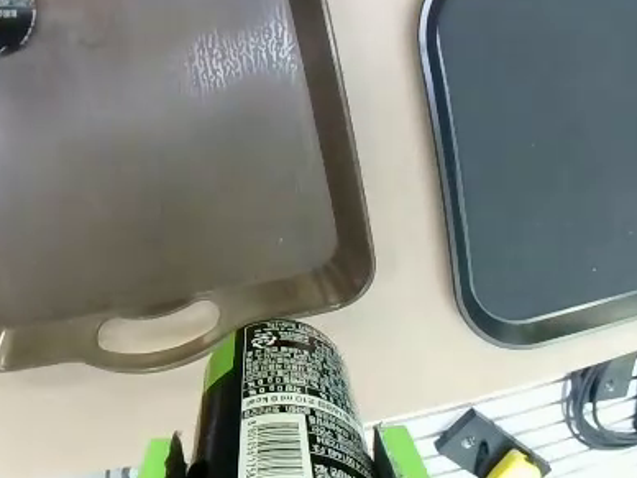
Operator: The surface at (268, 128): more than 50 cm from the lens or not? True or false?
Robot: false
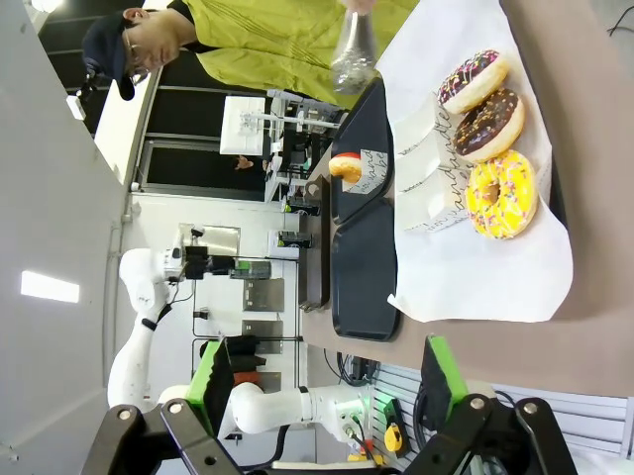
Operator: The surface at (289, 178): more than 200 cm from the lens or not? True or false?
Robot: true
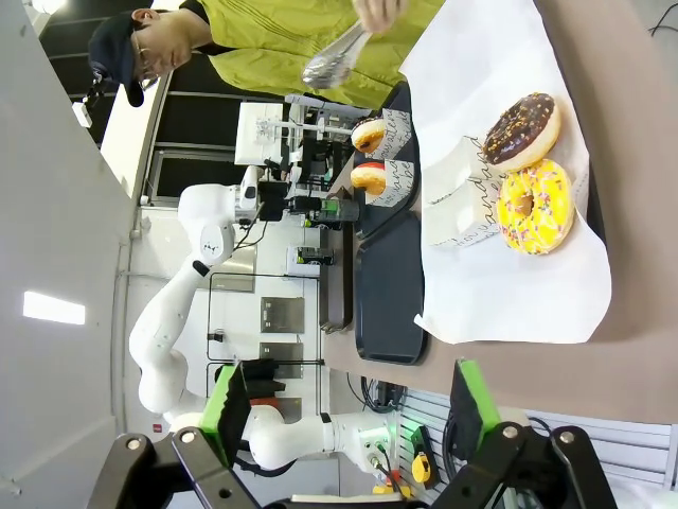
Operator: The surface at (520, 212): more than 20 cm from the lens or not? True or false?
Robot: true
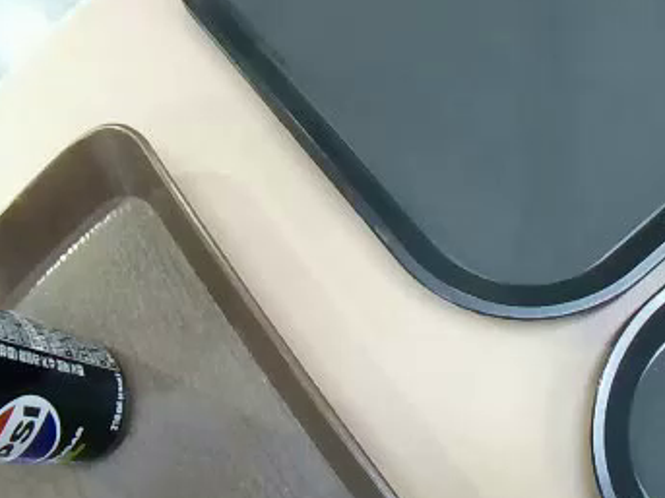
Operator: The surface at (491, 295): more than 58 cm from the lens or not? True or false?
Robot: false
